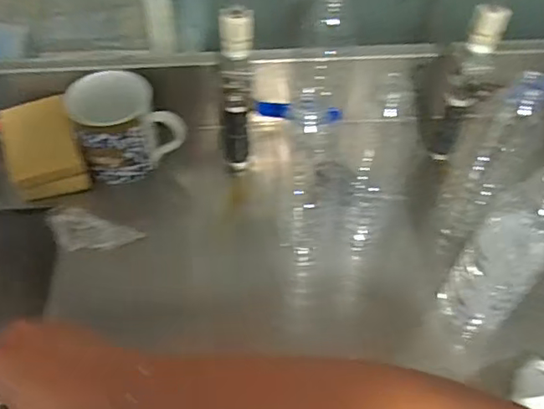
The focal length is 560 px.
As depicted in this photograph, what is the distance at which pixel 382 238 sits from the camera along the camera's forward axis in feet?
2.14

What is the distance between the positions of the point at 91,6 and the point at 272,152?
0.30 m

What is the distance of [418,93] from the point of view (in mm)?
752

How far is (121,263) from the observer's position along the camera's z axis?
62.9 cm

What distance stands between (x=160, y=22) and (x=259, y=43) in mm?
156

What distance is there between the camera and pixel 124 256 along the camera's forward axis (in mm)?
631

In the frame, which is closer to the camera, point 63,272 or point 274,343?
point 63,272

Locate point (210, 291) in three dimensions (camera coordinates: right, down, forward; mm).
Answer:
(-74, 104, 670)

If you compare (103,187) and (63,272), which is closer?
(63,272)

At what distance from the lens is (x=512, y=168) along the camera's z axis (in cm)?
54.9

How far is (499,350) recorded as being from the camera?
546 mm

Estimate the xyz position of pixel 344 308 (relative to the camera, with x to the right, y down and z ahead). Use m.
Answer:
(0.087, 0.124, 0.671)

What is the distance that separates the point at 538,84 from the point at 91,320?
1.621 feet

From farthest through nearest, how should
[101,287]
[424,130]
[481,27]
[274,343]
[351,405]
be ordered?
[424,130]
[274,343]
[101,287]
[481,27]
[351,405]

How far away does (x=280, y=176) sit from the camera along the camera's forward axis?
0.69 metres

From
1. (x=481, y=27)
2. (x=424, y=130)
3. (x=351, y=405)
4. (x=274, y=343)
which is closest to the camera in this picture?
(x=351, y=405)

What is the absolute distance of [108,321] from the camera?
0.61 metres

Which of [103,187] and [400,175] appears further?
[400,175]

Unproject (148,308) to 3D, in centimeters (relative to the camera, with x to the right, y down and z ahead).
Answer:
(-14.1, 11.8, 63.7)

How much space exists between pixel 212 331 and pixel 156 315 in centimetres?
6.9

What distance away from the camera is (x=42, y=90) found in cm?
68.3

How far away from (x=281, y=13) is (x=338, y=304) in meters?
0.42

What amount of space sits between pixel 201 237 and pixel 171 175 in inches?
3.23
